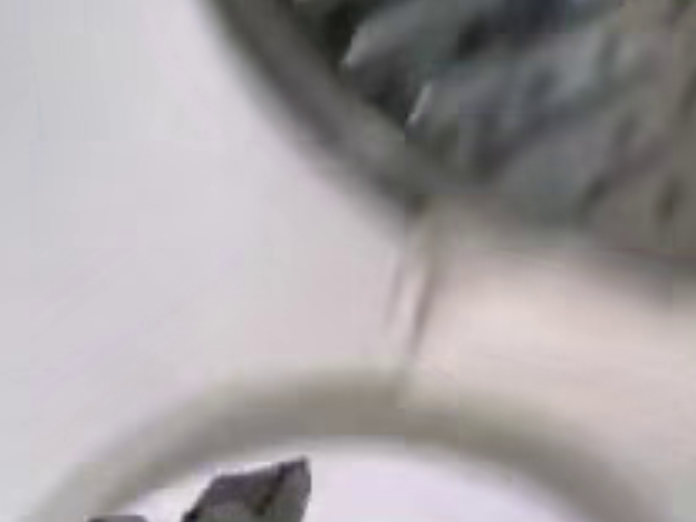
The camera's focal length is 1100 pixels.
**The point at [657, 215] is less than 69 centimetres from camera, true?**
yes

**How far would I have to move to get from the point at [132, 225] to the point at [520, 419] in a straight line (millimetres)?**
176

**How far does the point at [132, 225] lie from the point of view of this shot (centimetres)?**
44.9

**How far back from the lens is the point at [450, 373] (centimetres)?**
45.1

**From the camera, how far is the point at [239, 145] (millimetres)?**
451

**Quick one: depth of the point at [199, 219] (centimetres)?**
45.0

